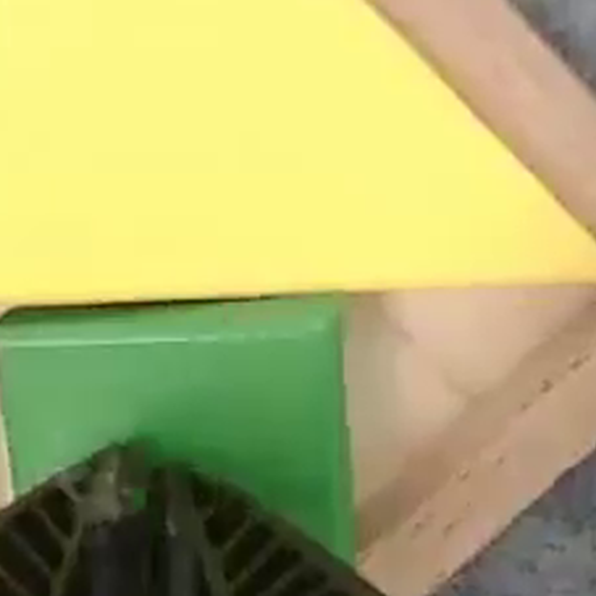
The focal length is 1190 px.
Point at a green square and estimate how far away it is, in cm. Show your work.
Pixel: (227, 389)
Endpoints: (7, 443), (346, 426)
Apparent size = √((346 − 7)² + (443 − 426)²) = 339 px
Physical size ≈ 3.5 cm
Depth = focal length × physical size / apparent size = 1190 × 3.5 / 339 = 12.3 cm
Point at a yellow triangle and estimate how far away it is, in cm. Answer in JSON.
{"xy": [179, 114], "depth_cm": 11.6}
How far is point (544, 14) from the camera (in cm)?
12.4
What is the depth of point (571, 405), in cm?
12.9
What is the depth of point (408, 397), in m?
0.14
